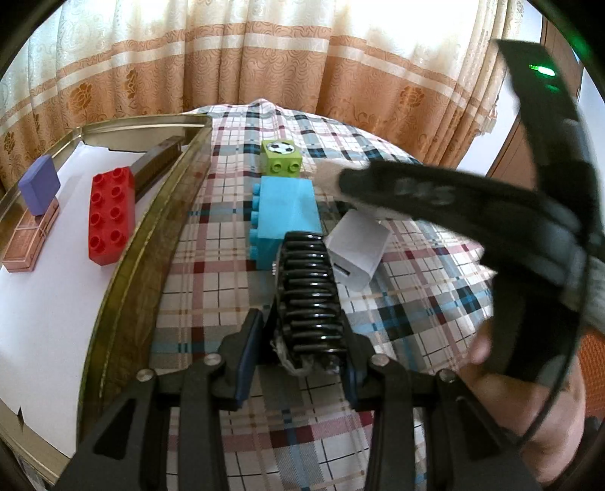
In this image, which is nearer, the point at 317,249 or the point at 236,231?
the point at 317,249

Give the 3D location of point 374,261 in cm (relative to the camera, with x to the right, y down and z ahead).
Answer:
(5.0, 0.2, 14.2)

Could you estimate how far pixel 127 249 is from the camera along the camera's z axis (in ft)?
0.259

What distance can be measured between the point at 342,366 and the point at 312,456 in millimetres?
56

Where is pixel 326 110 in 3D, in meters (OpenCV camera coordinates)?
(0.080, -0.381, 0.504)

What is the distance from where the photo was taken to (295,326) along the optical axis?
0.087m

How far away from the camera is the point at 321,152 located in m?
0.265

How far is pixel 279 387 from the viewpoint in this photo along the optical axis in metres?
0.107

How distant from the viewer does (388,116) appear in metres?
0.578

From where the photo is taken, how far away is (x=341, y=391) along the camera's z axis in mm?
109

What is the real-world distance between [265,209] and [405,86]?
2.303 ft

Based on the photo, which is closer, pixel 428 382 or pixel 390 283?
pixel 428 382

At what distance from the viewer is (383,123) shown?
1.956ft

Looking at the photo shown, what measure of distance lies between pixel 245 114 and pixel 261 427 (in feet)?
1.215

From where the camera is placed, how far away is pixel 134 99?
0.349m

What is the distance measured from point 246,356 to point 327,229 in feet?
0.416

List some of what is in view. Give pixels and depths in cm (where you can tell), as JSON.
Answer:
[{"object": "brown case", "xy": [29, 241]}, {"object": "blue brick", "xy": [287, 211], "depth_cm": 14.2}, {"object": "small white box", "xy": [357, 249], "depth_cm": 14.5}, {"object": "gold-rimmed tray", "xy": [132, 272], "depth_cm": 8.3}, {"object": "red brick", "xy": [112, 215], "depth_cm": 10.9}, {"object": "green football cube", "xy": [281, 159], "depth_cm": 18.6}]

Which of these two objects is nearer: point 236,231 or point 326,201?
point 236,231
